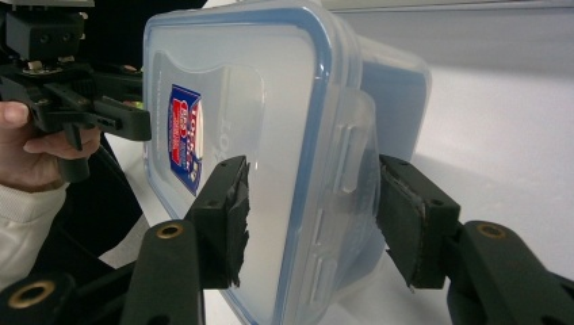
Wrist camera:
- the container near (x=271, y=102) distance from the point at (x=84, y=168) (mm): 272
- the point at (x=145, y=84) depth value (mm): 240
- depth of the container near (x=271, y=102) (mm): 98
- camera range to the point at (x=76, y=133) (mm): 219
- nearer the camera, the point at (x=558, y=267) or the point at (x=64, y=106): point at (x=558, y=267)
- depth of the point at (x=363, y=295) (mm): 151
